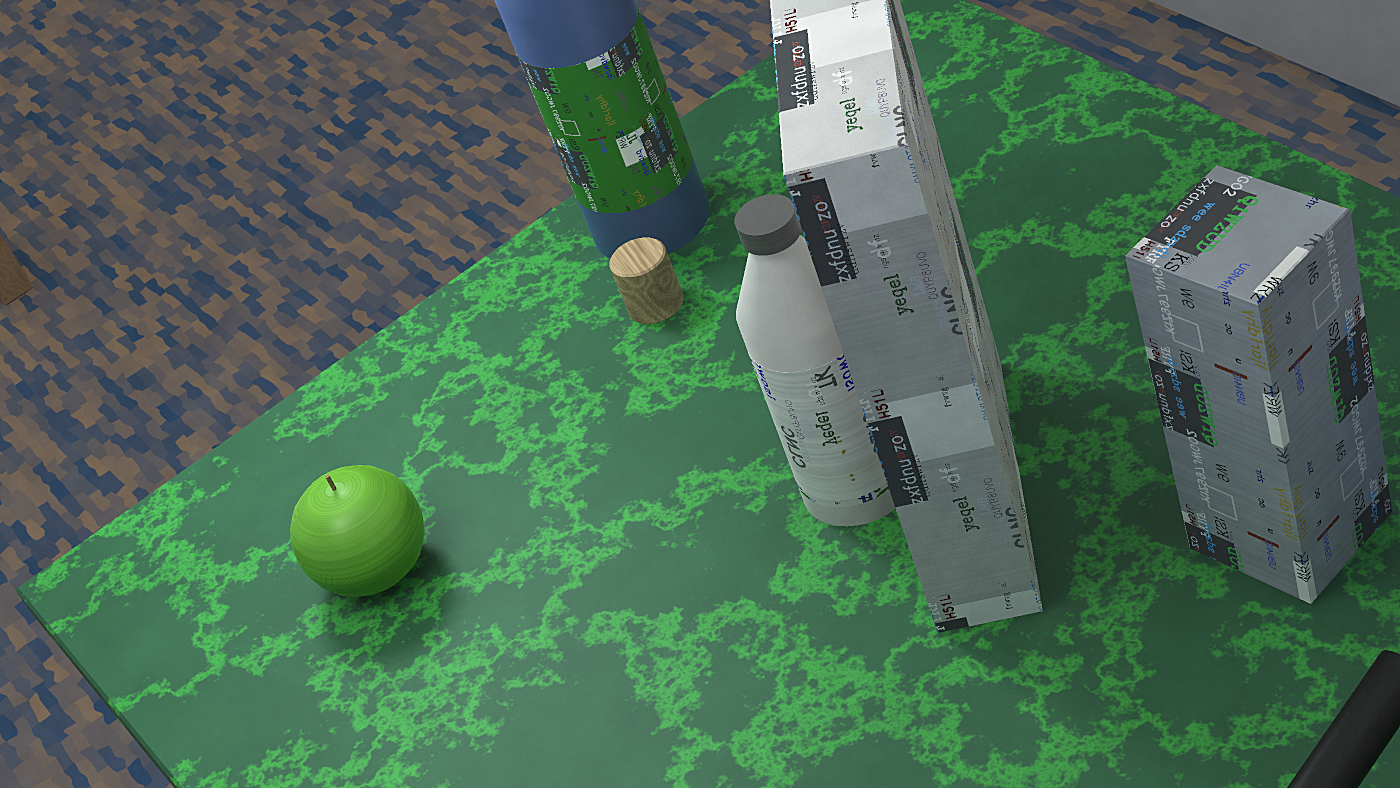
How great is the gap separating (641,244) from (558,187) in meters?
1.679

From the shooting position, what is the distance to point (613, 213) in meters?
1.458

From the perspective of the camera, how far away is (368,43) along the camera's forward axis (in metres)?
3.477

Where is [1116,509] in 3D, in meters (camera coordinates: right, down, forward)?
(0.211, 0.058, 1.226)

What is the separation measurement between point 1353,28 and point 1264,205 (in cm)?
175.5

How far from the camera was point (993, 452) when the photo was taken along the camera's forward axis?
111.7cm

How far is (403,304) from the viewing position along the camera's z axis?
3.007 m

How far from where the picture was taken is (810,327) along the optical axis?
118.1 cm

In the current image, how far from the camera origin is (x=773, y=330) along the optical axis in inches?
46.61

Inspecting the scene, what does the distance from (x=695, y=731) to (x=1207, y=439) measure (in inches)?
11.41

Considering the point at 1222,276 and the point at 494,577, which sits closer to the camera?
the point at 1222,276

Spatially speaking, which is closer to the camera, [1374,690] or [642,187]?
[1374,690]

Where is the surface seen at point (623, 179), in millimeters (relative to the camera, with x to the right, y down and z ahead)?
(-45, -127, 1439)

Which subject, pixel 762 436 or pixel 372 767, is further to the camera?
pixel 762 436

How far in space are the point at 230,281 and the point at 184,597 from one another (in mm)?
1816

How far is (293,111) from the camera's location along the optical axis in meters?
3.403

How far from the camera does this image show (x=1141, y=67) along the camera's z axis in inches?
115.24
